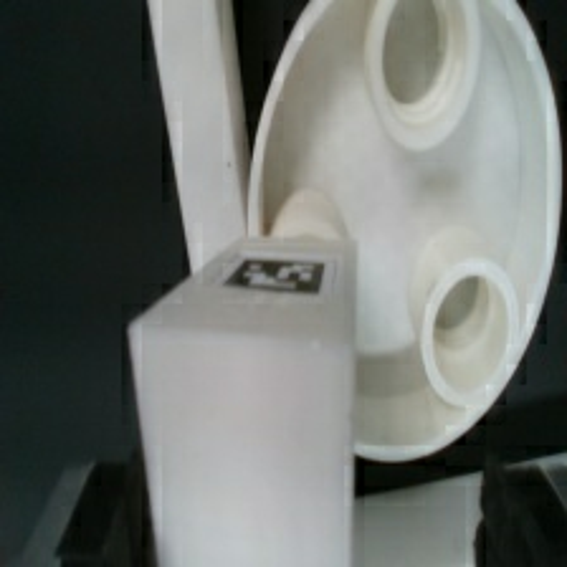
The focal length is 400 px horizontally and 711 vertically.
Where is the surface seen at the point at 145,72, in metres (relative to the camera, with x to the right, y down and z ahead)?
(-0.055, -0.045, 0.154)

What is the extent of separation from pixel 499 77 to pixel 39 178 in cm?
17.8

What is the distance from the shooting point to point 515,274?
14.8cm

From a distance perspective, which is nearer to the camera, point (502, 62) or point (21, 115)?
point (502, 62)

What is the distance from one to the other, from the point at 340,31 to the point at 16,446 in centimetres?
18.5

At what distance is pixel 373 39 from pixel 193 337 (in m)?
0.09

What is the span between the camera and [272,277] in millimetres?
87

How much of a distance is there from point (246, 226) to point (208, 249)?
0.01 meters

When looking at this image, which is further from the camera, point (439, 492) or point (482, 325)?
point (439, 492)

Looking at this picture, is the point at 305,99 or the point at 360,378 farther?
the point at 360,378

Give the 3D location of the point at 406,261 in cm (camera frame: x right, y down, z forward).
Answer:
(4.7, -0.4, 15.8)

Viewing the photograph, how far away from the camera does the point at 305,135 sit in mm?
149

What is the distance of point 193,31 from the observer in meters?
0.12

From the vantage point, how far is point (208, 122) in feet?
0.42

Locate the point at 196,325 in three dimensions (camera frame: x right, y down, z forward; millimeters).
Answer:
(-14, 4, 63)

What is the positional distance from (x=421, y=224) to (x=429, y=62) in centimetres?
3.4

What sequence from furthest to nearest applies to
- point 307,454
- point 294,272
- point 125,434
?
point 125,434
point 294,272
point 307,454

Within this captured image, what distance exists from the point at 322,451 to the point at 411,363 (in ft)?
0.38

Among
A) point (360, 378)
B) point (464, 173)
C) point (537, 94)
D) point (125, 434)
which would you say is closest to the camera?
point (537, 94)

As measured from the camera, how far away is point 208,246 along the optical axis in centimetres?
13.6

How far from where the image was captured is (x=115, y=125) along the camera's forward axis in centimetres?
15.9

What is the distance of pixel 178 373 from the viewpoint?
0.204 ft

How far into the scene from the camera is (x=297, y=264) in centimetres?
9.6
